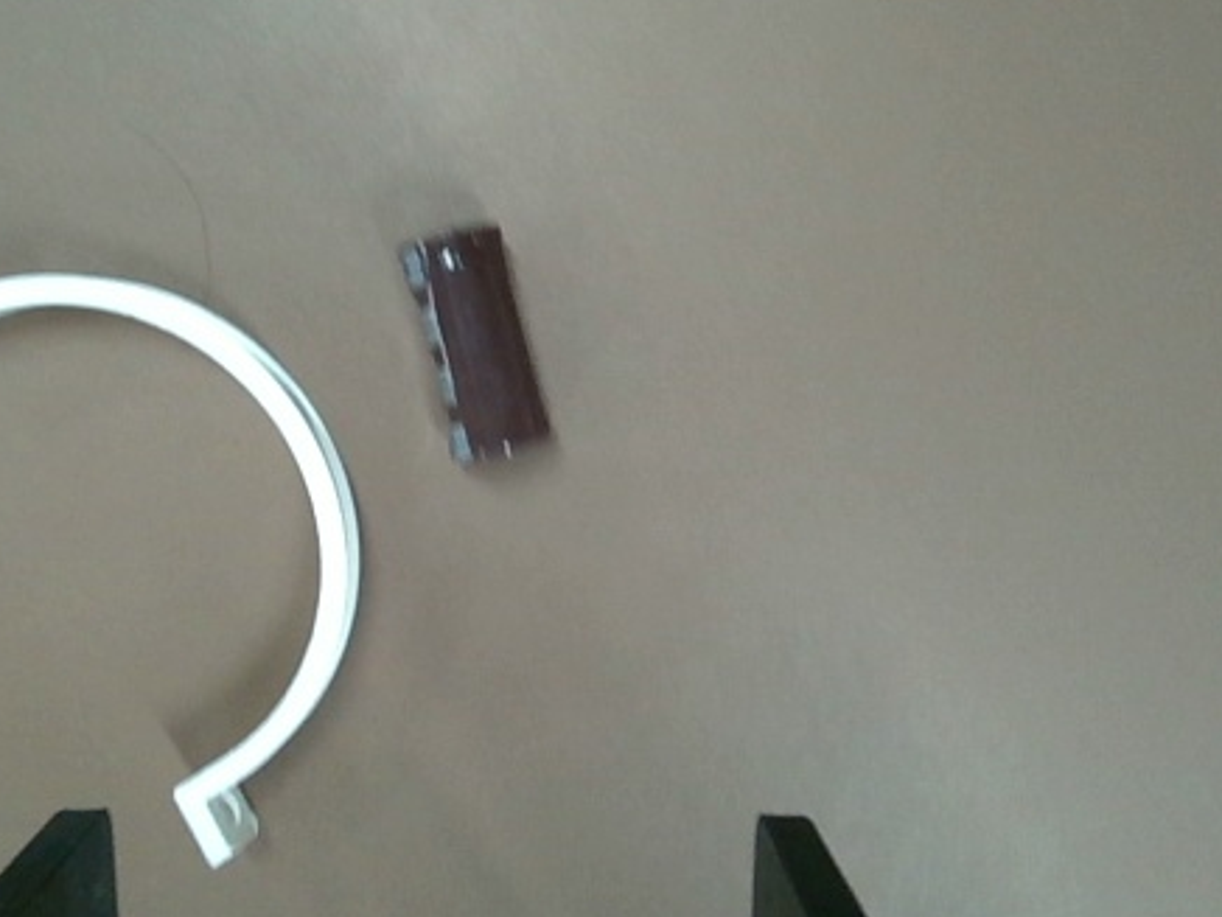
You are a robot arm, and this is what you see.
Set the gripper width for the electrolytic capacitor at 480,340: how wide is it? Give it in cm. 2.6 cm.
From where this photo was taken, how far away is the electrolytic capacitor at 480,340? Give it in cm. 29.4 cm.
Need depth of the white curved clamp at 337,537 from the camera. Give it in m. 0.305 m.
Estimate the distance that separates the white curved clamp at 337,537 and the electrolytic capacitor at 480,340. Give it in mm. 68 mm.
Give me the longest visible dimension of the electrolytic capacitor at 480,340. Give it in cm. 6.4 cm.
